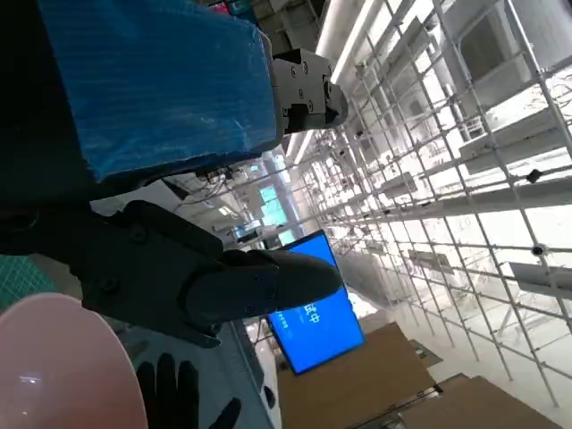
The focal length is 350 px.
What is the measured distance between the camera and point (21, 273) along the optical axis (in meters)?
0.399

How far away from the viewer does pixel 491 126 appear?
9.759ft

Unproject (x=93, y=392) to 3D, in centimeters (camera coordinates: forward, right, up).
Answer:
(32.7, -18.1, -16.6)

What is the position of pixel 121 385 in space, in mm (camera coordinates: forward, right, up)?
(331, -156, -161)

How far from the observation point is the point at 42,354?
295 millimetres

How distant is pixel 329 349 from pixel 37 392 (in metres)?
1.290

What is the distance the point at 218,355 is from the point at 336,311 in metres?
0.558

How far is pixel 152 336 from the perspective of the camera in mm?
1126

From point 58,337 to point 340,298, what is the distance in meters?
1.271

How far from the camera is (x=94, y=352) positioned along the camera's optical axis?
325 millimetres

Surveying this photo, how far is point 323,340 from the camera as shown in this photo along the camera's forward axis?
1458 millimetres

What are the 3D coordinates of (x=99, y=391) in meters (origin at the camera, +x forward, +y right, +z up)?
(0.328, -0.175, -0.166)

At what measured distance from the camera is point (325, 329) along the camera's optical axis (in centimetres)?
146.1

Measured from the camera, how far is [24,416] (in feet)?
0.974

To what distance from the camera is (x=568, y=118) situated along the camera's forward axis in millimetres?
2366

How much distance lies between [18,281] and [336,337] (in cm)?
127.1
